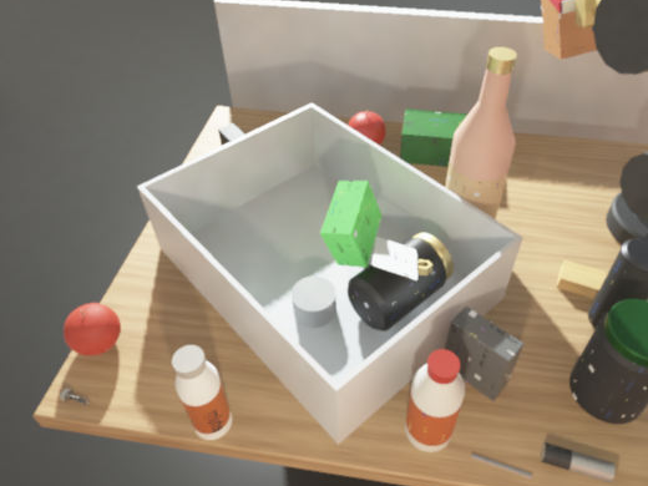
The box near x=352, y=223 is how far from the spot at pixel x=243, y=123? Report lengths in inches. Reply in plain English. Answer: About 18.9 inches.
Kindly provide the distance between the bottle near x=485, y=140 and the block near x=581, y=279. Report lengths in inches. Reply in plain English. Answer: The distance is about 9.8 inches.
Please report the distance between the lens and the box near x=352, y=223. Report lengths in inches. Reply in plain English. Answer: Around 25.3 inches.
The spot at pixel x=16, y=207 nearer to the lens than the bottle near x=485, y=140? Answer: No
